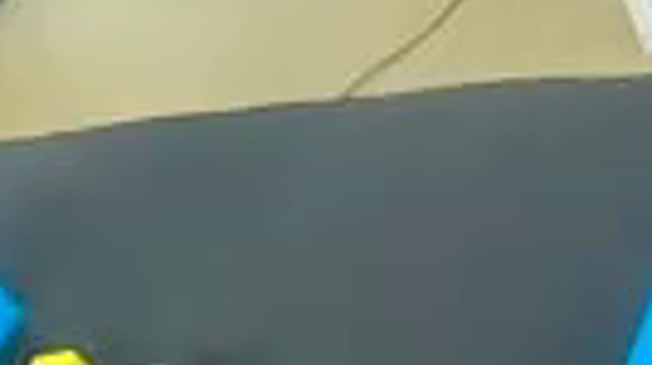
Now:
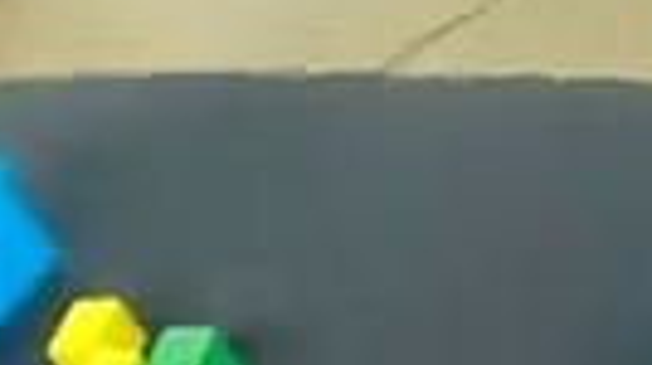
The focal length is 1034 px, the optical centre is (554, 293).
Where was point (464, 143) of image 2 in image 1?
[396, 157]
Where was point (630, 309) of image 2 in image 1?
[563, 298]
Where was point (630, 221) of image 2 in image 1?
[558, 213]
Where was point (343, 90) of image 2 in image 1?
[278, 119]
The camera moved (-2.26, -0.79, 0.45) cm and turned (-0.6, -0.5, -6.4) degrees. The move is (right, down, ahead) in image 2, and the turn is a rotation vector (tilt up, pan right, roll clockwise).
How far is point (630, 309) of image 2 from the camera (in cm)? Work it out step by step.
In image 1: (563, 298)
Lens distortion: small
Without the rotation = (563, 298) rotated by (0.6, 0.5, 6.4) degrees = (572, 289)
Disparity in x = 572 - 630 = -58 px
Pixels from centre = 572 - 554 = 18 px
Depth = (focal length * move right - pixels from centre * move ahead) / disparity = (1034 * (-2.26) - 18 * 0.45) / (-58) = (-2336.84 - 8.1) / (-58) = -2344.94 / (-58) = 40.4 cm
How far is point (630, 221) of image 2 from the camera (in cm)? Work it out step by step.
In image 1: (558, 213)
Lens distortion: small
Without the rotation = (558, 213) rotated by (0.6, 0.5, 6.4) degrees = (577, 204)
Disparity in x = 577 - 630 = -53 px
Pixels from centre = 577 - 554 = 23 px
Depth = (focal length * move right - pixels from centre * move ahead) / disparity = (1034 * (-2.26) - 23 * 0.45) / (-53) = (-2336.84 - 10.35) / (-53) = -2347.19 / (-53) = 44.3 cm
